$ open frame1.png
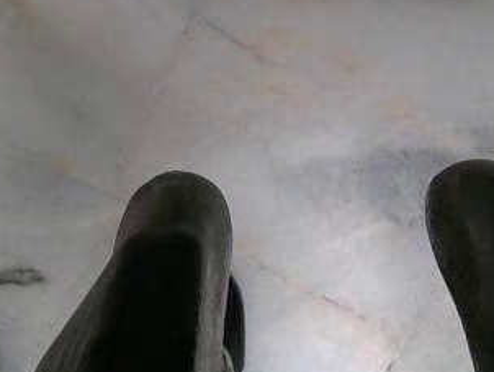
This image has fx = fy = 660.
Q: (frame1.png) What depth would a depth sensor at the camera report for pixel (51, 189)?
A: 64.6 cm.
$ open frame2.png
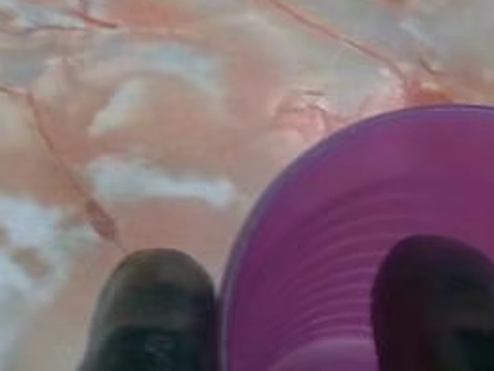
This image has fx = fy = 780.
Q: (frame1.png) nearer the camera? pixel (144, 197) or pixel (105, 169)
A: Pixel (144, 197).
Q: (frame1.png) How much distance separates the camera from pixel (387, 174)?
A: 64.8 cm.
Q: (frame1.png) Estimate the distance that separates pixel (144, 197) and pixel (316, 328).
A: 57.1 cm.
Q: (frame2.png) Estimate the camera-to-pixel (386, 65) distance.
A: 23.1 cm.
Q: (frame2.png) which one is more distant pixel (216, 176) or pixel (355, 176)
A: Pixel (216, 176).
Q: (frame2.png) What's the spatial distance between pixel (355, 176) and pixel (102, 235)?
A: 9.3 cm.
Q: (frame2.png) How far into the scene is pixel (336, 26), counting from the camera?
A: 23.8 cm.
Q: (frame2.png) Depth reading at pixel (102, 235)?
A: 19.3 cm.
